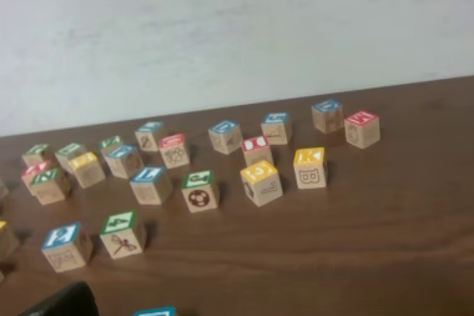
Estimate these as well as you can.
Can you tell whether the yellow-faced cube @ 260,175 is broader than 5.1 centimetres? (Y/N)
N
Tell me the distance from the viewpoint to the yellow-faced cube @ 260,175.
about 40.2 centimetres
